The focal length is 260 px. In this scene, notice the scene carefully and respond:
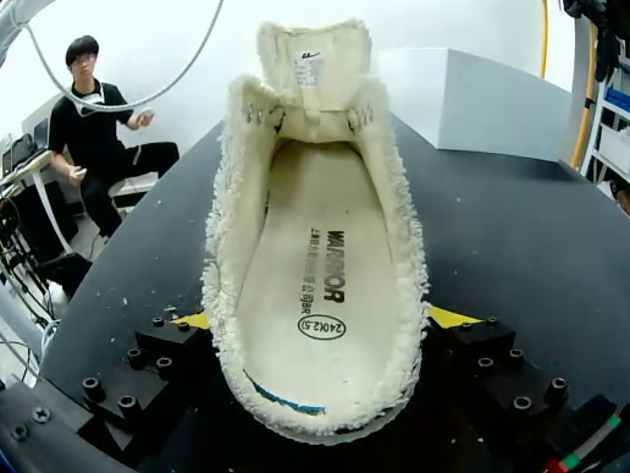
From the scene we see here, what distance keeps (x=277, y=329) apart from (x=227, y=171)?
6.1 centimetres

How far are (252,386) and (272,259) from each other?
0.059 metres

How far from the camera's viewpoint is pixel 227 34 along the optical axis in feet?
3.429

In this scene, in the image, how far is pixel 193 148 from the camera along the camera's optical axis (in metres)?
0.350

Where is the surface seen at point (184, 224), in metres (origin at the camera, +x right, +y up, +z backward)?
(-0.106, 0.008, -0.191)

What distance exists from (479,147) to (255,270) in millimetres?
360

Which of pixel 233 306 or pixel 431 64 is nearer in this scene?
pixel 233 306

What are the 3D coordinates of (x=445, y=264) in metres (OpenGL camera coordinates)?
(0.082, -0.019, -0.149)

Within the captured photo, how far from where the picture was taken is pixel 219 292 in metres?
0.079

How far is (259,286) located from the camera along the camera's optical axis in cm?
10.3

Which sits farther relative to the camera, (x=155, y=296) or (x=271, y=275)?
(x=155, y=296)

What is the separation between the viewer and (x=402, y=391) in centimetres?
6.6

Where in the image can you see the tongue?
[310, 62]

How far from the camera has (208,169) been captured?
0.907 ft

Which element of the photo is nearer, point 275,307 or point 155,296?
point 275,307

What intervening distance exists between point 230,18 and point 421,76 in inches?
52.03

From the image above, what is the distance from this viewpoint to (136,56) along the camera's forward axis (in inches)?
38.94

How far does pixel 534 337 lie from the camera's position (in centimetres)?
9.6
